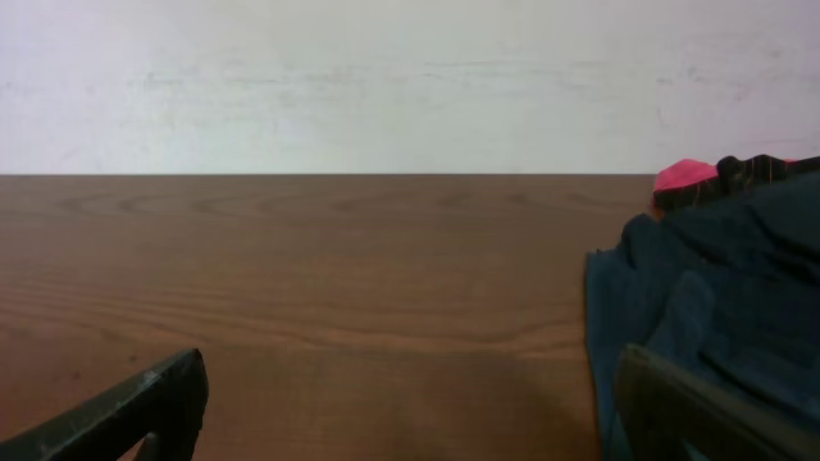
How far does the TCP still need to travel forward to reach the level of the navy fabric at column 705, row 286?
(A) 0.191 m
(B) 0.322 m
(A)

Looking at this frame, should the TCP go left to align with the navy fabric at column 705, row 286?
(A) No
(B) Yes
(A)

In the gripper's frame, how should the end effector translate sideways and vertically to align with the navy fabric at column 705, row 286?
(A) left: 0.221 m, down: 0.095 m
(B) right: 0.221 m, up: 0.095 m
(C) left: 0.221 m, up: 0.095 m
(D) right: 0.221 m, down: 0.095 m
(D)

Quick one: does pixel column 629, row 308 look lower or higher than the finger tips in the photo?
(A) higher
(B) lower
(A)

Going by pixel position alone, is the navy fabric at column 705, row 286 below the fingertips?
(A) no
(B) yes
(A)

